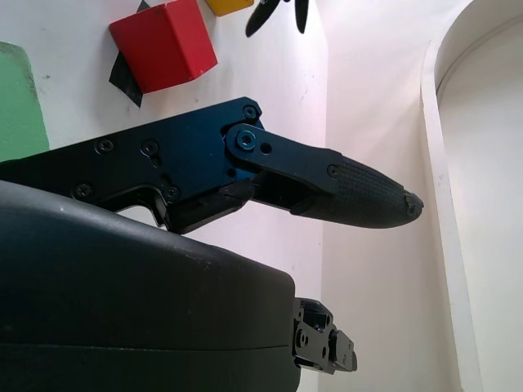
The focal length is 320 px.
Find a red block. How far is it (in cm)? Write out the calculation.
Pixel: (164, 44)
Endpoints: (125, 60), (206, 31)
Apparent size = sqrt((206 - 125)^2 + (60 - 31)^2) = 86 px
Real size: about 6.0 cm
Depth = focal length * real size / apparent size = 320 * 6.0 / 86 = 22.3 cm
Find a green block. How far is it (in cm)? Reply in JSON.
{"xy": [22, 128], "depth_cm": 11.2}
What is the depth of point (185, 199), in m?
0.083
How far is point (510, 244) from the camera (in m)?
0.685
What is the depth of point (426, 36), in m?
1.009
